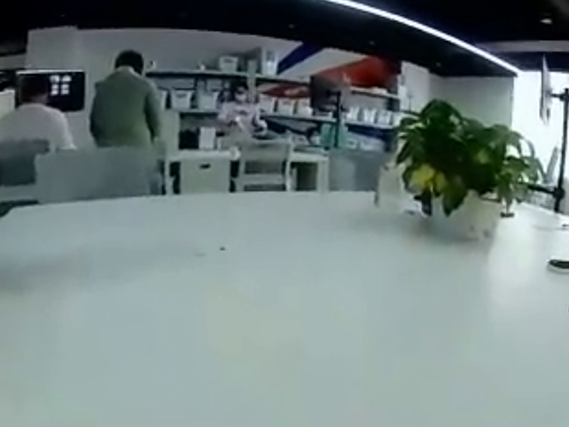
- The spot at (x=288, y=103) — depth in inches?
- 255.3 inches.
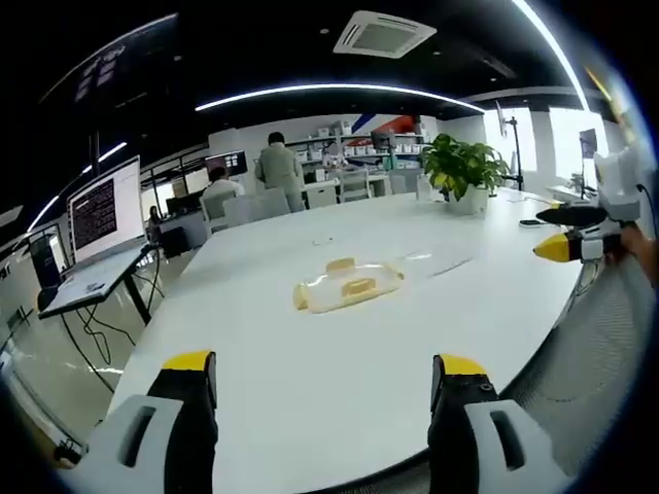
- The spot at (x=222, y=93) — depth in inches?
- 122.8 inches.
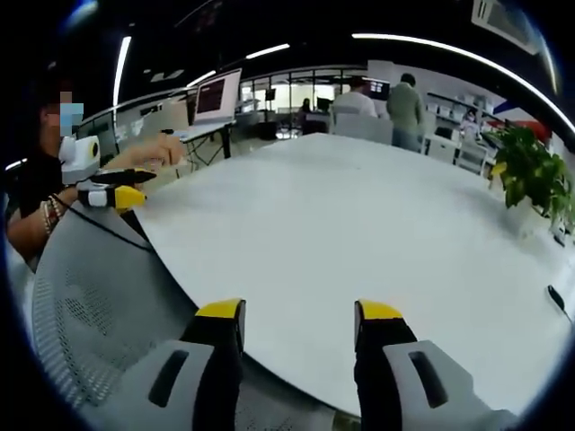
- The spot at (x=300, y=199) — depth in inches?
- 16.5 inches.
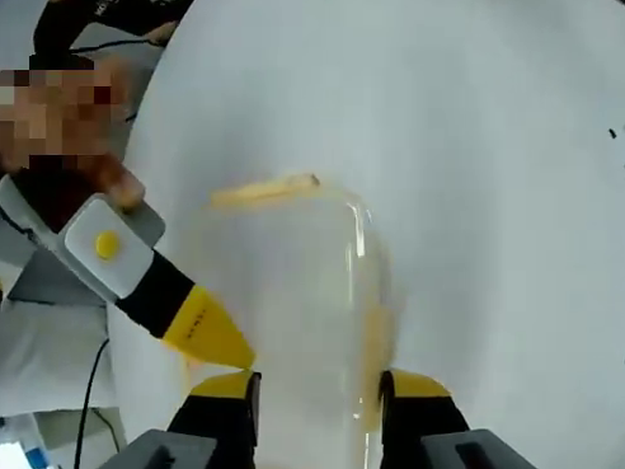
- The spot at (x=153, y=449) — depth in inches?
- 1.6 inches.
